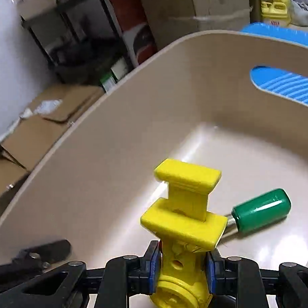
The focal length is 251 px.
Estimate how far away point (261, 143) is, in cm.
26.3
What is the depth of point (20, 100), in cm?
86.9
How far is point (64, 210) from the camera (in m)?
0.181
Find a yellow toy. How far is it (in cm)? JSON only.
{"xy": [184, 223], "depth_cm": 11.5}
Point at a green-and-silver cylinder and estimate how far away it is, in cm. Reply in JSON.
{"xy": [261, 210], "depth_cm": 20.3}
